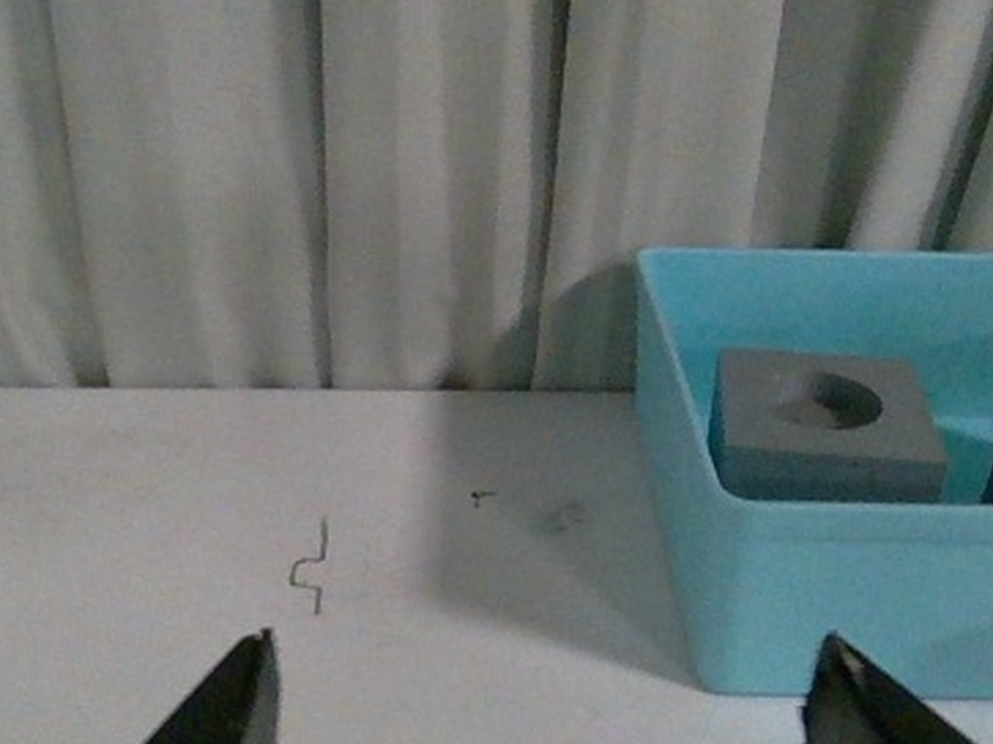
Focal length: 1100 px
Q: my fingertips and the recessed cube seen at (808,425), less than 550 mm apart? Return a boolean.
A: True
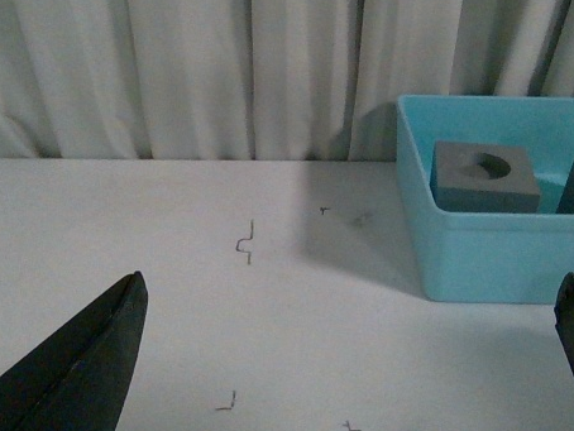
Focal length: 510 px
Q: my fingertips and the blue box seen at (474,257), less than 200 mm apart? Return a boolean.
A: False
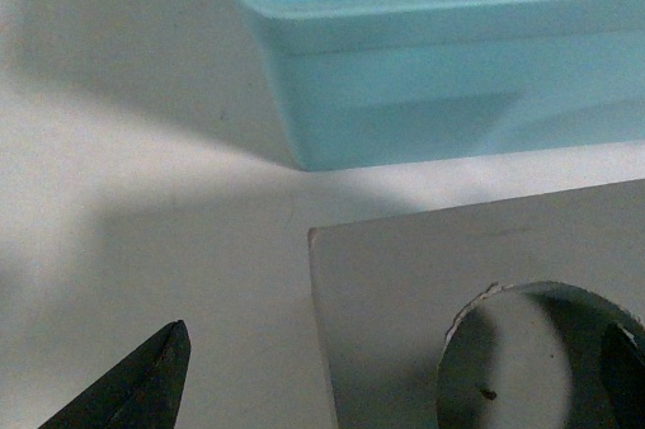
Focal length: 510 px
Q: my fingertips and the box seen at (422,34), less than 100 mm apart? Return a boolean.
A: True
